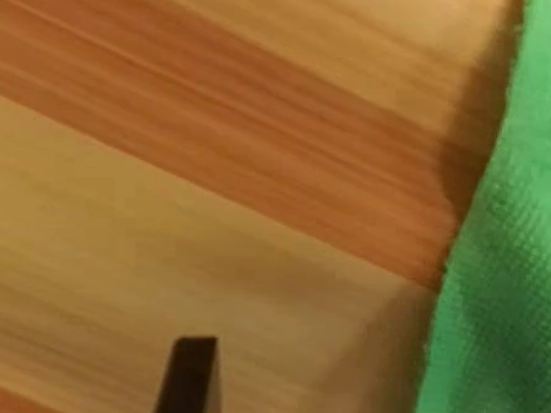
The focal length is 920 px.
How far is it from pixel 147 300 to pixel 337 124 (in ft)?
0.190

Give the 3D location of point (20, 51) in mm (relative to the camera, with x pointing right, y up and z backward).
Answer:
(-52, 31, -193)

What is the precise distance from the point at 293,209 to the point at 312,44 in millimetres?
36

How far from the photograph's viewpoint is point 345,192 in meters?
0.201

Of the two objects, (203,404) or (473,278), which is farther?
(473,278)

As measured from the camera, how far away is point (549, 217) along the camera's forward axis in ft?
0.639

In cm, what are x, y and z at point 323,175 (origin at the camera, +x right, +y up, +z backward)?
(1.1, 0.7, -20.0)

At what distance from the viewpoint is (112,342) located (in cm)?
20.9

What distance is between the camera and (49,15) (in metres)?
0.191

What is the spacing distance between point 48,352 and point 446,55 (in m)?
0.110

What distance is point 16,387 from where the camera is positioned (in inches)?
8.31

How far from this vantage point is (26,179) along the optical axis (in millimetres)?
199

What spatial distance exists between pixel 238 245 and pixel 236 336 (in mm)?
22

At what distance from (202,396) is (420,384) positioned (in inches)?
3.62

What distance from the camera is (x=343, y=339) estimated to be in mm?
210

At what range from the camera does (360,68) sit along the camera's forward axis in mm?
195

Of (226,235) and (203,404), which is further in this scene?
(226,235)

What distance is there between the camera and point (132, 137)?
0.648 feet

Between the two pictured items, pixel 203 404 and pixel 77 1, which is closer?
pixel 203 404

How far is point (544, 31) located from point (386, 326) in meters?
0.073

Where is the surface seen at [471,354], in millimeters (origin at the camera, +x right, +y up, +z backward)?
(45, -34, -208)
